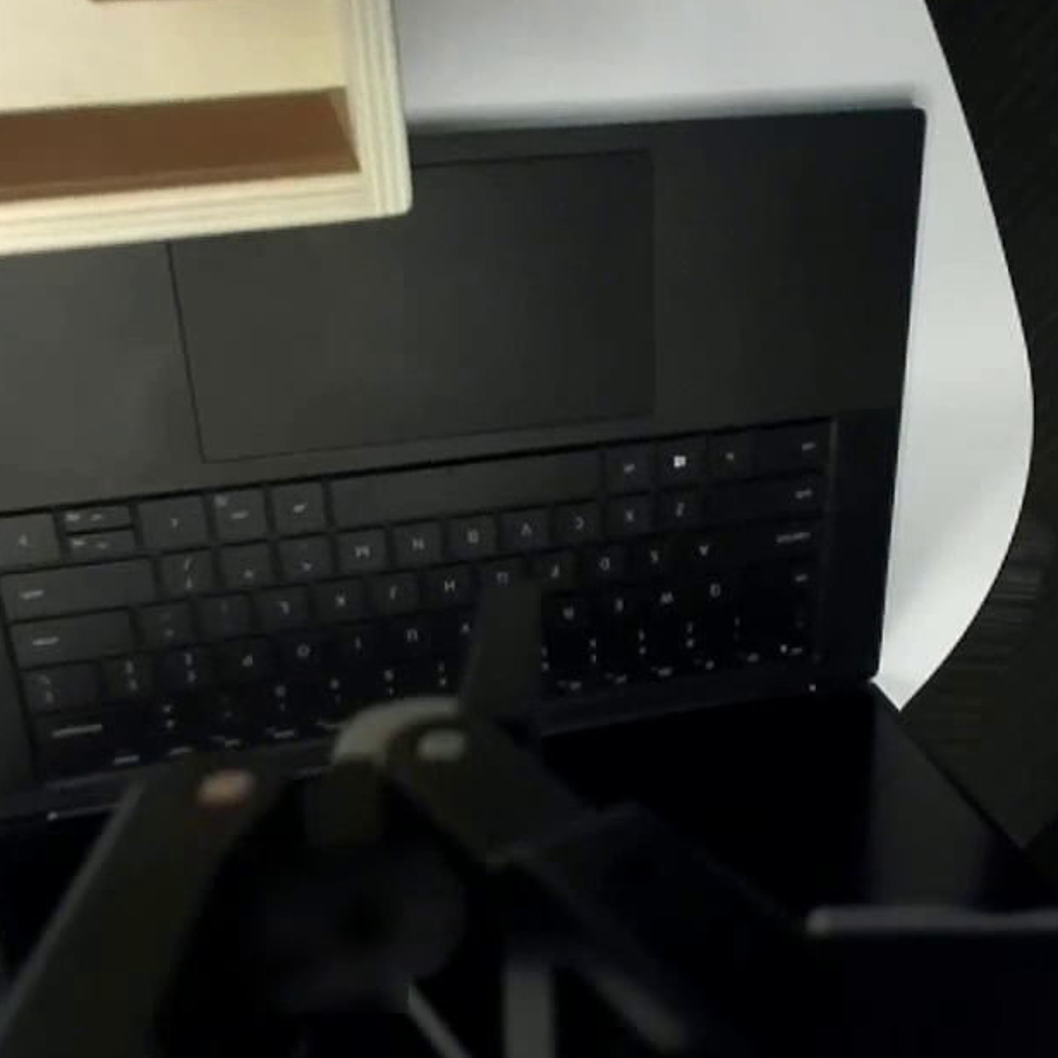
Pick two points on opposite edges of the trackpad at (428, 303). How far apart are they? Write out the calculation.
Real size ≈ 15.2 cm
Opposite edges: (182, 329), (652, 280)
Size in the image = √((652 - 182)² + (329 - 280)²) = 473 px
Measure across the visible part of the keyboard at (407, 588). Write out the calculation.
Real size ≈ 29.0 cm
Opposite edges: (10, 650), (825, 524)
Size in the image = √((825 - 10)² + (650 - 524)²) = 825 px
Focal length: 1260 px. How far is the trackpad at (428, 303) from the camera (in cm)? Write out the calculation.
Depth = focal length × real size / size in the image = 1260 × 15.2 / 473 = 40.5 cm
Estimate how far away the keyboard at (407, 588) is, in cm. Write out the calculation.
Depth = focal length × real size / size in the image = 1260 × 29.0 / 825 = 44.3 cm
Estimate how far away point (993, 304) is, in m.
0.476
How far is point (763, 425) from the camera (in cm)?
46.0
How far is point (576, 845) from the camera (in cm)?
9.6
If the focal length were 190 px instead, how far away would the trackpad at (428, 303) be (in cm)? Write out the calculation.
Depth = focal length × real size / size in the image = 190 × 15.2 / 473 = 6.1 cm
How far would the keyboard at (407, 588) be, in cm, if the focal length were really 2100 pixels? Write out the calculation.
Depth = focal length × real size / size in the image = 2100 × 29.0 / 825 = 73.8 cm
